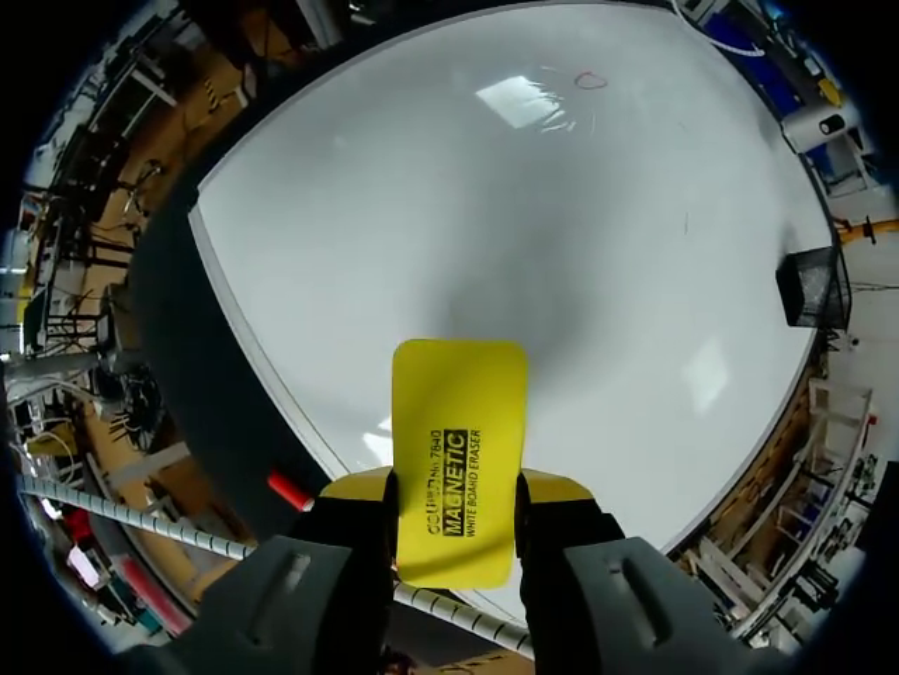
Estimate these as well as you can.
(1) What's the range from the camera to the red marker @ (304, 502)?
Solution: about 189mm
